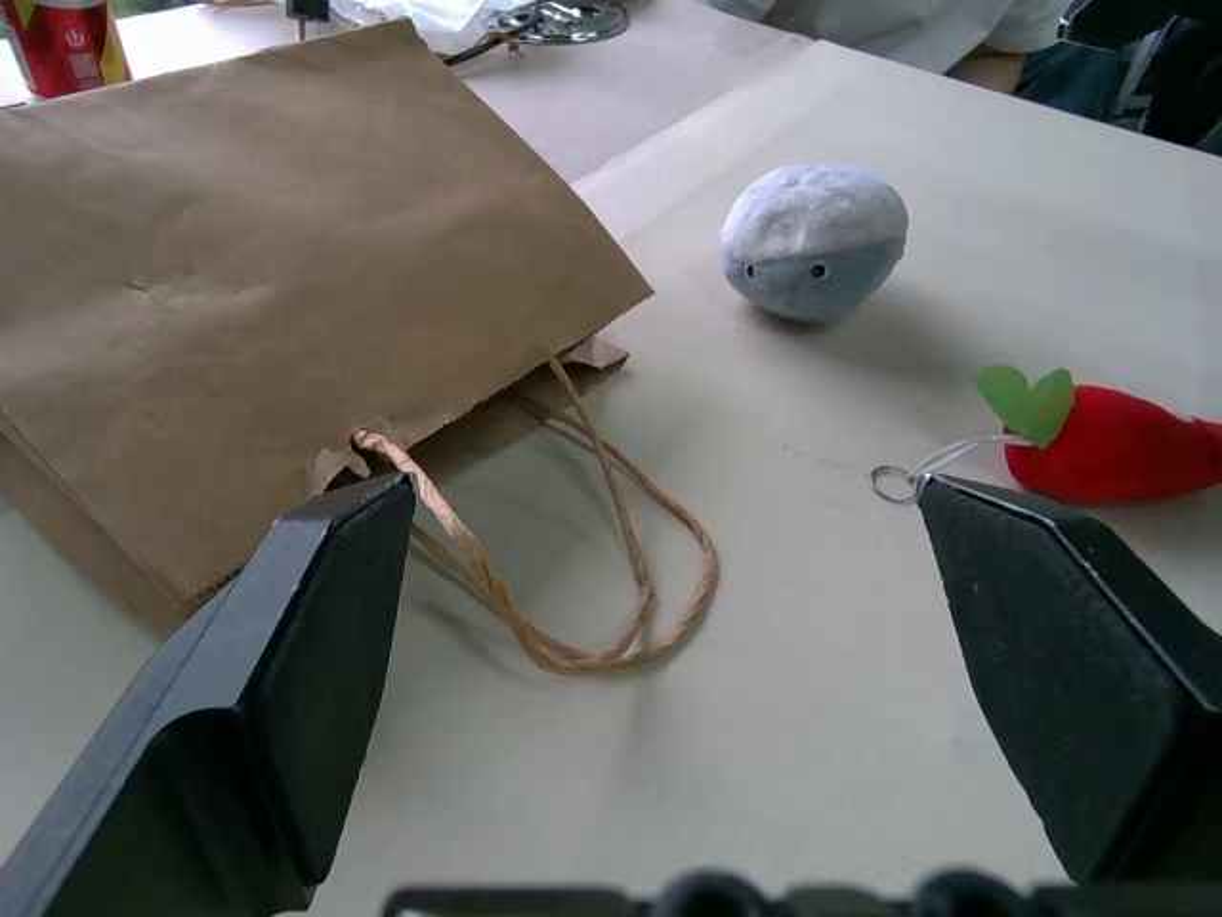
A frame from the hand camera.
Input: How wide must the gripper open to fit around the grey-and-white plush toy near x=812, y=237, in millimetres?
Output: Approximately 78mm.
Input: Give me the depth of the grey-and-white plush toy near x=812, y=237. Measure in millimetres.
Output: Approximately 315mm.
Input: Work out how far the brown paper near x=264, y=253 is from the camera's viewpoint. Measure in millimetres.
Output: Approximately 225mm.
